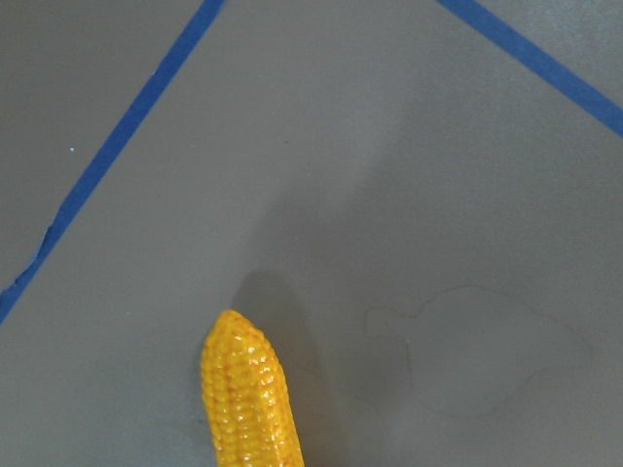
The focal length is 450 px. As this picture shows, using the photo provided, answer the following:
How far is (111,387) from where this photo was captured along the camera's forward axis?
0.783 ft

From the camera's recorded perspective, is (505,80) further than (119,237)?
No

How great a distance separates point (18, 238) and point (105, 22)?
0.122m

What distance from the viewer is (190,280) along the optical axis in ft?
0.756

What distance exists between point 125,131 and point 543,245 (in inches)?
8.38

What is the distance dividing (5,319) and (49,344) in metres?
0.029

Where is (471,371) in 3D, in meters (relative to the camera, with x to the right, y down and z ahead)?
(0.078, 0.068, 0.218)

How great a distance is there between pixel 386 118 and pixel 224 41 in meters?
0.088

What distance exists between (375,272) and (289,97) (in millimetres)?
95

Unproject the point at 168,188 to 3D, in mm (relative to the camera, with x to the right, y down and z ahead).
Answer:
(-73, -22, 229)

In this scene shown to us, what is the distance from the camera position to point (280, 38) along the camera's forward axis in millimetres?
218

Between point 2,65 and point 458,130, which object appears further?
point 2,65

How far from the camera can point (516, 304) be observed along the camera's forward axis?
21.4 cm

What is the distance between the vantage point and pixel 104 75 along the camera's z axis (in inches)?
8.99

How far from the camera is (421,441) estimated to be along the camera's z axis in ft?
0.729

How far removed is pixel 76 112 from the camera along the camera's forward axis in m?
0.231

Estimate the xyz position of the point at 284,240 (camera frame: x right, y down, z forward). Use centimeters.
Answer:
(-1.3, 0.4, 22.4)

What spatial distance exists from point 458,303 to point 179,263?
0.460ft

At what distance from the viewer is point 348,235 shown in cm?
22.0

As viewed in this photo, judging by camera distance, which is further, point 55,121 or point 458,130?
point 55,121

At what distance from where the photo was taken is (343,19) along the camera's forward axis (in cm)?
21.4
